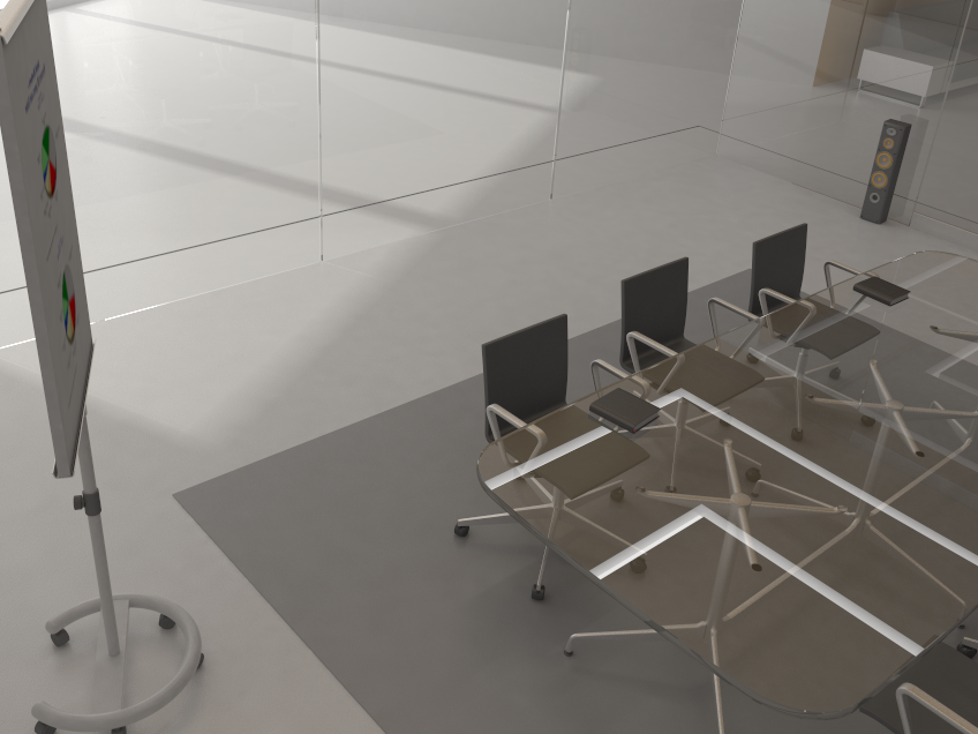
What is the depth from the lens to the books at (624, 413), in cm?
345.1
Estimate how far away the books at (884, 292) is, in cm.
443.2
